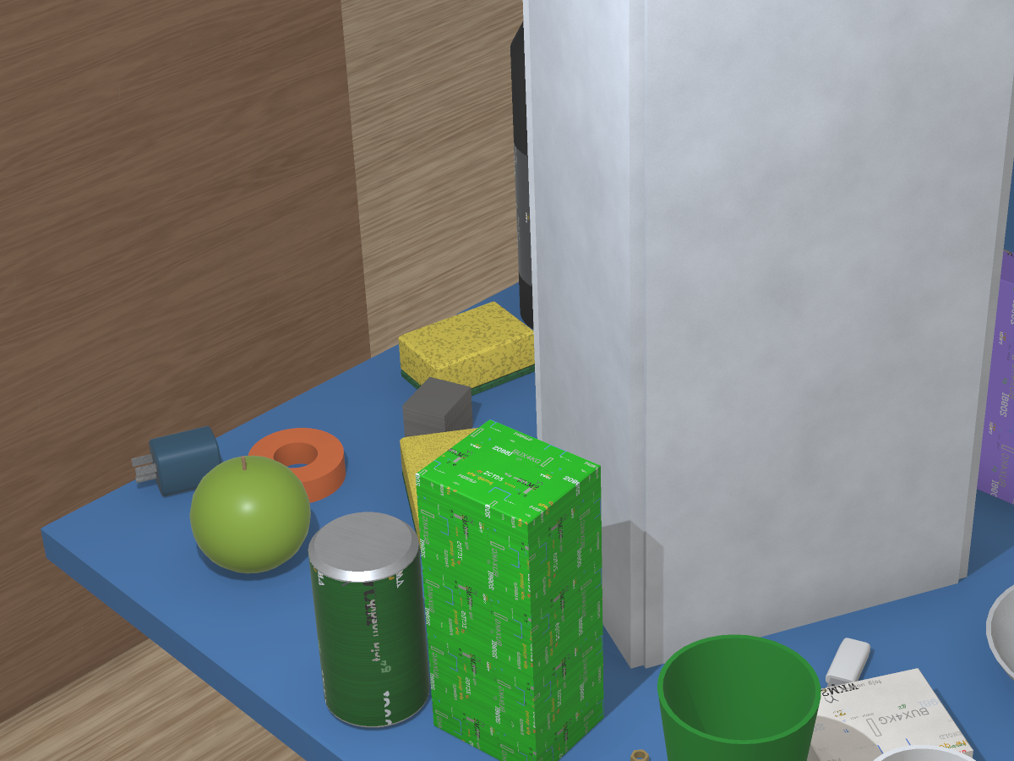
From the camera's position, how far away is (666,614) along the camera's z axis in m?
1.271

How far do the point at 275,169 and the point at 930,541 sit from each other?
142.8 centimetres

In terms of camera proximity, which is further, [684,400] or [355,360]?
[355,360]

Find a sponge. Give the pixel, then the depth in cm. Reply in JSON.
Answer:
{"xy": [469, 349], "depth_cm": 154.4}

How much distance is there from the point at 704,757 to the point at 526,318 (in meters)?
0.619

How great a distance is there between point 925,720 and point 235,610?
45.6cm

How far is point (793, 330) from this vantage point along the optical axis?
1.189 m

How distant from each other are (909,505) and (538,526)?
0.300 meters

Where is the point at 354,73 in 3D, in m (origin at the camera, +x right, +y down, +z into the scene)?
(-0.318, -0.641, 4.251)

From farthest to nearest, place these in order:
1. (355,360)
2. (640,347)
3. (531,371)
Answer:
(355,360) > (531,371) > (640,347)

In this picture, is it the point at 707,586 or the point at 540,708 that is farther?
the point at 707,586

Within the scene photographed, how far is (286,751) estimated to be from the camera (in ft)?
8.368

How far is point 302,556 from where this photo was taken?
1.398 meters

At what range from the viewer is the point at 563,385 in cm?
129.6

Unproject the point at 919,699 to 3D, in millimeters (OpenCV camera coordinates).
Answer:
(247, 191, 1216)

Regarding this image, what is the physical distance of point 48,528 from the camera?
4.708ft

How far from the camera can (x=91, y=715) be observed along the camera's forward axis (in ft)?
8.590

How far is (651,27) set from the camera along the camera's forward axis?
1.053m
